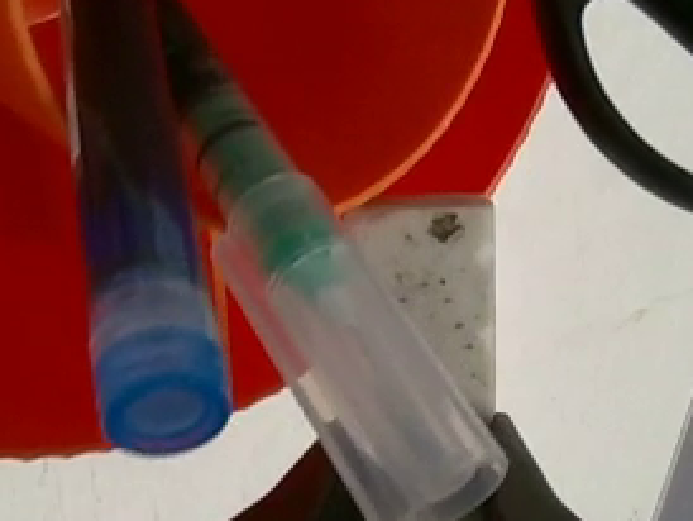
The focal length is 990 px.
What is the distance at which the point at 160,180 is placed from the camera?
0.091m

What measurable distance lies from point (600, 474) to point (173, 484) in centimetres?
22.5

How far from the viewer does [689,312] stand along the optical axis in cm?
42.7

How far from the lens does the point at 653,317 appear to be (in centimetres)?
41.1

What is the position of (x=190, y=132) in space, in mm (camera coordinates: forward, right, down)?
(125, -19, -15)

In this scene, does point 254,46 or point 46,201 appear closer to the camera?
point 254,46

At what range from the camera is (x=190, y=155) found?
0.408ft

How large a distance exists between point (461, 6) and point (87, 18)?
51mm

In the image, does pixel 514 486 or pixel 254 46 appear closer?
pixel 514 486

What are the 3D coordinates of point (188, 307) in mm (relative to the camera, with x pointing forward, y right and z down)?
(81, -12, 4)

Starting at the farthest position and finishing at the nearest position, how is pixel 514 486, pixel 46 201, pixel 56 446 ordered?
pixel 46 201
pixel 56 446
pixel 514 486

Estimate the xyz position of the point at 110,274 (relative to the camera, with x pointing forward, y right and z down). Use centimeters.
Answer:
(8.4, -1.9, 0.1)

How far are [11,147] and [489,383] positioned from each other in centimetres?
11.5

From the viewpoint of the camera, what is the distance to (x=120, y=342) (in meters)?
0.078

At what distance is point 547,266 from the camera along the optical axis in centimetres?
35.2

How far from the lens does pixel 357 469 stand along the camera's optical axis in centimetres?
10.3

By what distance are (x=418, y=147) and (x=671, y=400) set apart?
359mm

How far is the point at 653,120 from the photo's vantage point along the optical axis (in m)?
0.356

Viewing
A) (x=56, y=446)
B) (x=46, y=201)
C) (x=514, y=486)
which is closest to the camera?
(x=514, y=486)

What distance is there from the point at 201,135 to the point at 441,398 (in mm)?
45

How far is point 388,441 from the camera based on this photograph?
101mm

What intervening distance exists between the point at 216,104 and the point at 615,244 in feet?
0.899
